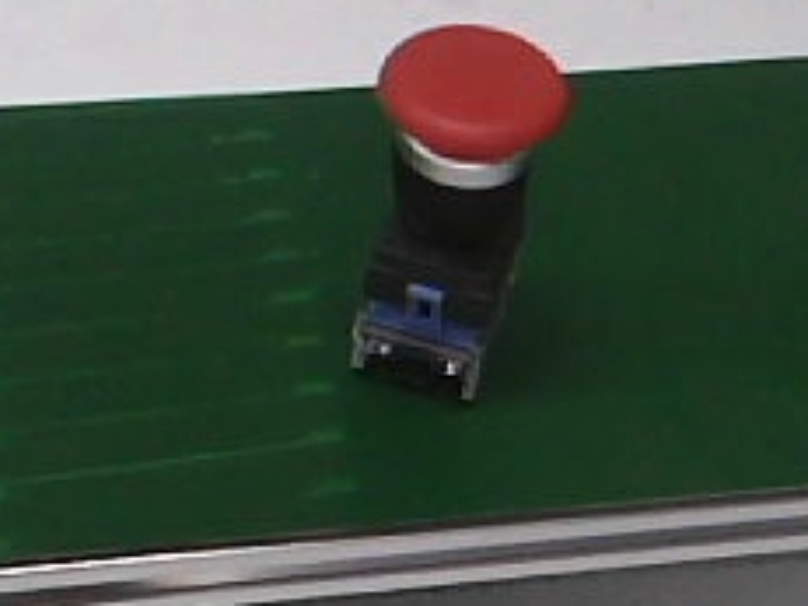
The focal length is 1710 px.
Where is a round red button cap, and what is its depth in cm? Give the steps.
Position in the image: (473, 92)
Edge pixels: (379, 92), (568, 92)
Apparent size = 568 − 379 = 189 px
Actual size ≈ 3.7 cm
Depth = focal length × actual size ÷ apparent size = 1710 × 3.7 ÷ 189 = 33.5 cm
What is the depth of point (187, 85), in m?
0.555
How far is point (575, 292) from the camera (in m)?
0.411
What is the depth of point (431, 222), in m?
0.353
